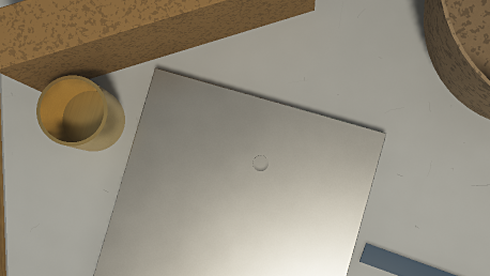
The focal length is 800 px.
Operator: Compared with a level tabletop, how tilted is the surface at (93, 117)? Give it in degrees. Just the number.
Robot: 0
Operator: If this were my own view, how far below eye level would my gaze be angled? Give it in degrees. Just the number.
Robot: 84
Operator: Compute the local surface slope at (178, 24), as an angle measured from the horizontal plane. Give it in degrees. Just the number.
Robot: 90
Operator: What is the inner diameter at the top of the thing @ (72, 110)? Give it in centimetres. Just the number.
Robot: 4.1
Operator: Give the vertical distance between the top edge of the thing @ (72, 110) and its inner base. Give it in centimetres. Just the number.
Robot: 4.8
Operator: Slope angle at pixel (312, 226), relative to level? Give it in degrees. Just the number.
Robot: 0
